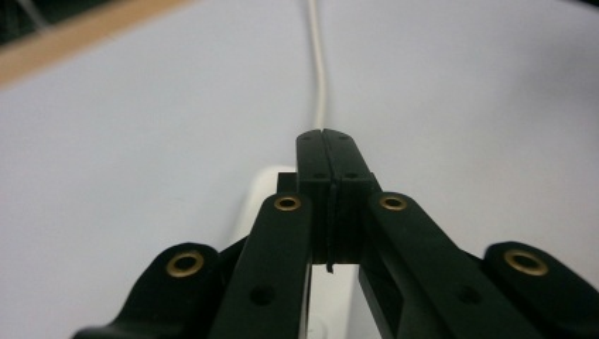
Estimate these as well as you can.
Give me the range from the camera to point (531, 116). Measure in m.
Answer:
0.258
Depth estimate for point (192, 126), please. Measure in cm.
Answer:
25.8
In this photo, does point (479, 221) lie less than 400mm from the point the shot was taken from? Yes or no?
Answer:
yes
